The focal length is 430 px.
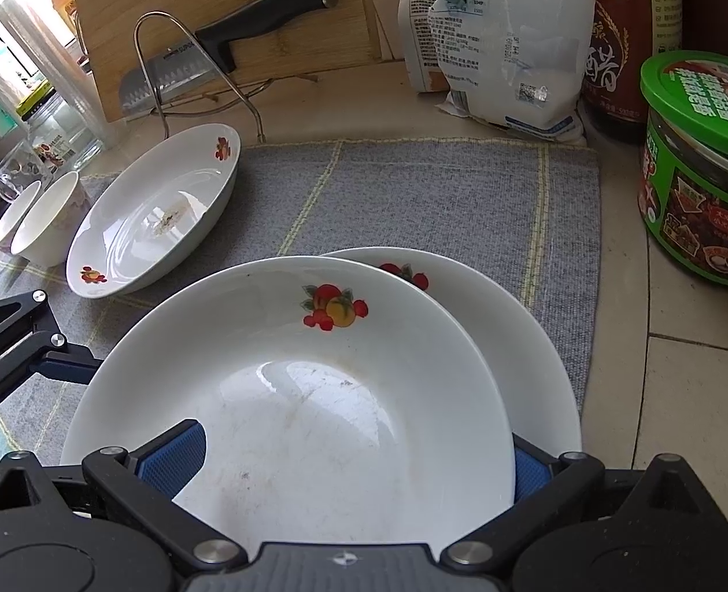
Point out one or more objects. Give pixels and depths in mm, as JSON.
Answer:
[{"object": "knife", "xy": [243, 28], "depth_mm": 263}, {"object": "worktop", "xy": [706, 393], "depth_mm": 133}]

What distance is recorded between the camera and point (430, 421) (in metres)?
0.12

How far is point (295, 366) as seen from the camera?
0.16 metres

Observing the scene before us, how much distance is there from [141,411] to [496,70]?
0.832 ft

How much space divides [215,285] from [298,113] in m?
0.25

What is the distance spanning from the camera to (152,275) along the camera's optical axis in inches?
10.04

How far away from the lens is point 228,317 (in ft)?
0.54

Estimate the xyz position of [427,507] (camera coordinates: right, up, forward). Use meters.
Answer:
(0.019, -0.062, 0.114)

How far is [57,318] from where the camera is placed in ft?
1.03

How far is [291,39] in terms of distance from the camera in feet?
0.89

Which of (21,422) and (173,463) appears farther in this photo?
(21,422)

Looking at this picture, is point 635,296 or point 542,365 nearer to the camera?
point 542,365

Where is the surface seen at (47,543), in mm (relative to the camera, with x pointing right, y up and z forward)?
(-48, -37, 44)

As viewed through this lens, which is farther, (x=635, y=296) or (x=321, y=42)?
(x=321, y=42)

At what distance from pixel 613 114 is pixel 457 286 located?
6.40 inches

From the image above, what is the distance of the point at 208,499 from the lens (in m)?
0.14

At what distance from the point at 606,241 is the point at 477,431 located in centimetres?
14.0

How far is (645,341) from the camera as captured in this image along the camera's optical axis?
156 millimetres
